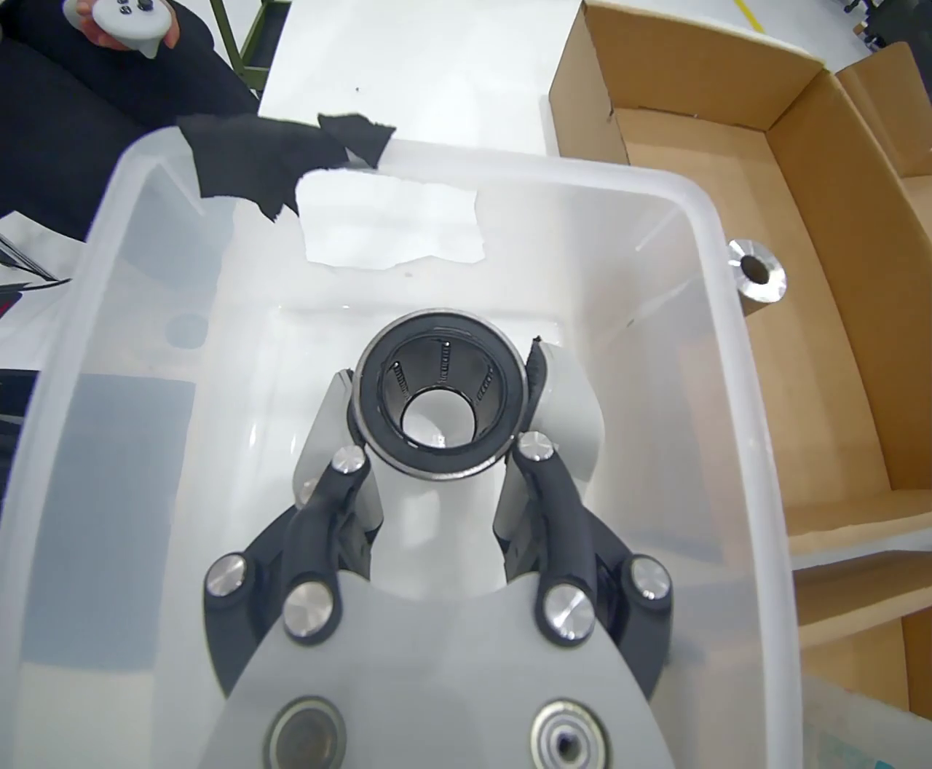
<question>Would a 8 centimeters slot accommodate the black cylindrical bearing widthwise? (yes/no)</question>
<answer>yes</answer>
